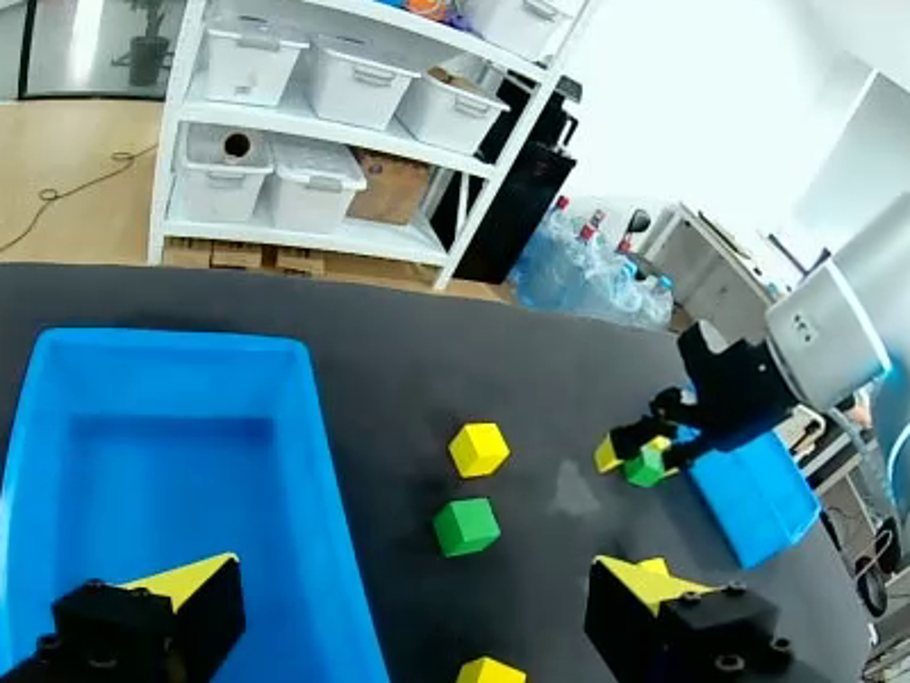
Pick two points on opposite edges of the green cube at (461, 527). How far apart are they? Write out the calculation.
Physical size ≈ 4.1 cm
Endpoints: (437, 536), (495, 516)
Size in the image = √((495 − 437)² + (536 − 516)²) = 61 px
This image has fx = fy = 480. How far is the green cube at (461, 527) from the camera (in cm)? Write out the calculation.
Distance from the camera = focal length × physical size / size in the image = 480 × 4.1 / 61 = 32.3 cm
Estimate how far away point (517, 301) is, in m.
2.109
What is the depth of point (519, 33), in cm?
119.4
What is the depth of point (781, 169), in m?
2.340
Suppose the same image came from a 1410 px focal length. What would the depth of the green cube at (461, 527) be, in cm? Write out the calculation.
Distance from the camera = focal length × physical size / size in the image = 1410 × 4.1 / 61 = 94.8 cm
